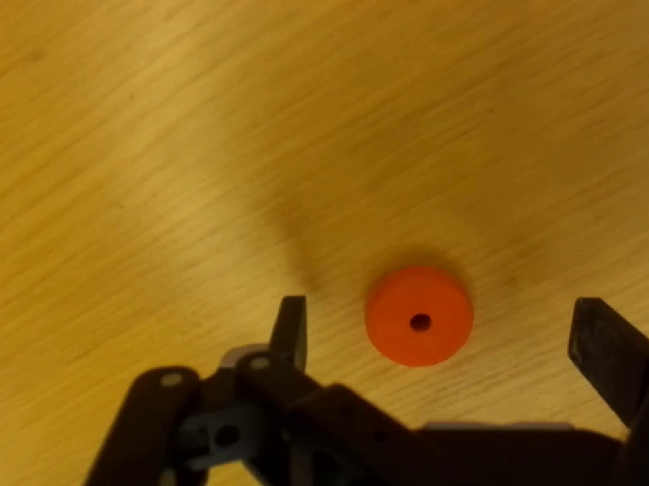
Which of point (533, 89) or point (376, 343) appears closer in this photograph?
point (533, 89)

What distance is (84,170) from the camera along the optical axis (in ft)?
0.54

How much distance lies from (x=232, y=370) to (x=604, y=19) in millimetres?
141

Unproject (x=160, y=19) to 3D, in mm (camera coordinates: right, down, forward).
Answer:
(-47, -64, 146)

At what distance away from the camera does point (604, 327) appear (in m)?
0.14

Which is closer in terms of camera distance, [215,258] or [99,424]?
[215,258]

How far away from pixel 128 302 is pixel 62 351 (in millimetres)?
35

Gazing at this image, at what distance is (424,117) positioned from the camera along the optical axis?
0.15 m

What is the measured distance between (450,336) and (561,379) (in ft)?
0.17

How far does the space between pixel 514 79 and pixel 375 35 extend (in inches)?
1.71

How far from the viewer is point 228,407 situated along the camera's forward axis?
11.1 cm

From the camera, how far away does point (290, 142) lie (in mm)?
157

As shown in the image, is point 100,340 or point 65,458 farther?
point 65,458

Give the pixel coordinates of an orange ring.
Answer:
(419,344)

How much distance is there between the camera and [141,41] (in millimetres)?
148

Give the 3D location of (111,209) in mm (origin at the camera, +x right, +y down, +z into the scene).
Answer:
(-70, -11, 168)

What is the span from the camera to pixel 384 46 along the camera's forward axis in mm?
145

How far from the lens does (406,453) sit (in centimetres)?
7.9
